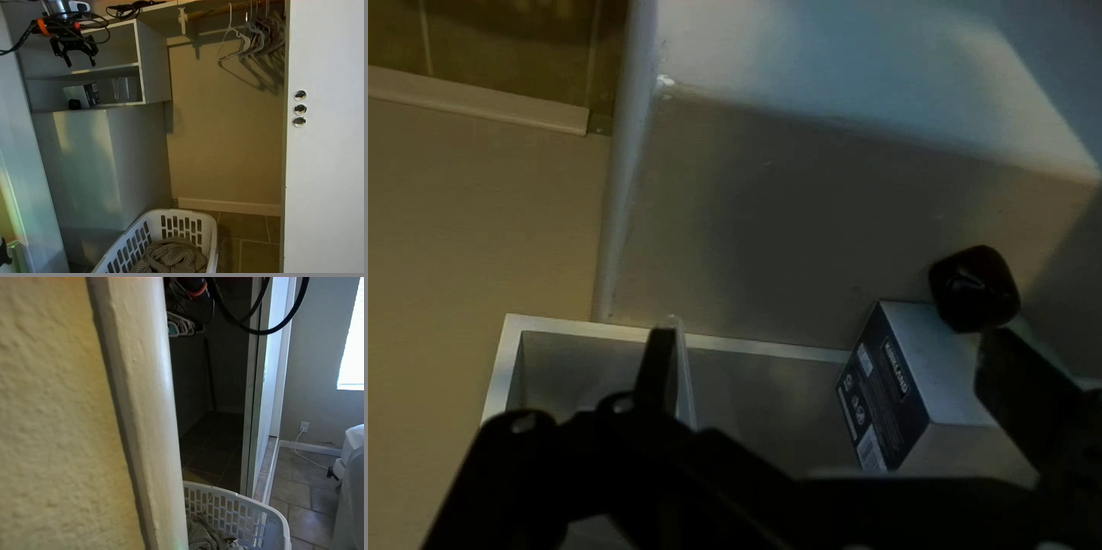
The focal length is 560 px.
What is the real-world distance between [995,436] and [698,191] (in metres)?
0.24

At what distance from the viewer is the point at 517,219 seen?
95.7cm

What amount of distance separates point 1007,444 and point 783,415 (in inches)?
8.72

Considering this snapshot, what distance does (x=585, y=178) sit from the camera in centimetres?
105.2

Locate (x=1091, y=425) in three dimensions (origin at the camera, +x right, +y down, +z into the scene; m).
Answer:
(0.068, 0.029, 0.109)

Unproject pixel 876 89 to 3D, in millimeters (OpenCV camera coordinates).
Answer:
(83, -109, 331)

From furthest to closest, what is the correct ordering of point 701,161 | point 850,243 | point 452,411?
1. point 452,411
2. point 850,243
3. point 701,161

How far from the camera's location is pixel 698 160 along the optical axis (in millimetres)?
321

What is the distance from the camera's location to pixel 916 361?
37.9cm

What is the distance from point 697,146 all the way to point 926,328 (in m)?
0.21

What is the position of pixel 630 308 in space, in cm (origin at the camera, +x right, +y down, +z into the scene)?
(-7.7, 2.5, 41.7)

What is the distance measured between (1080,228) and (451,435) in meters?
0.73

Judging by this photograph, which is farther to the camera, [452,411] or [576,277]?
[576,277]

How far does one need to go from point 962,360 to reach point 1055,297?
11.3 cm

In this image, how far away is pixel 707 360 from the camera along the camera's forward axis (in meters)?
0.46

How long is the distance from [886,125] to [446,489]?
0.67m

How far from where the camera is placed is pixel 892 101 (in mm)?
328

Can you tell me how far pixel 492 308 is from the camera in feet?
2.77

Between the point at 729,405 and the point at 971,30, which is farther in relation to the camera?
the point at 729,405

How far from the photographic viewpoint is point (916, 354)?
1.260ft

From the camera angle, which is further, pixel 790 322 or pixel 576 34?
pixel 576 34

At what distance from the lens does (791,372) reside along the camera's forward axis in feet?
1.58

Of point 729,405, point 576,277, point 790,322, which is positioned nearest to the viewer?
point 790,322
